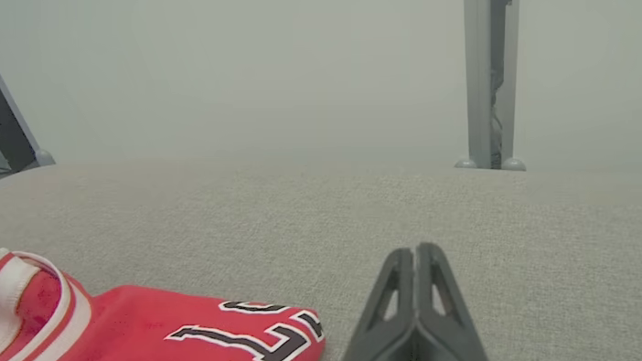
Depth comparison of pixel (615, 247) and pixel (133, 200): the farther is pixel (133, 200).
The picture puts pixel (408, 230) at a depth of 12.8 in.
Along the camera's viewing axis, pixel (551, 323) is 8.7 in out.
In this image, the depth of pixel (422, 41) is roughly 26.1 in.
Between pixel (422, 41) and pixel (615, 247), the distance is 18.4 in.
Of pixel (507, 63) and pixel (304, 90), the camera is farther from pixel (304, 90).
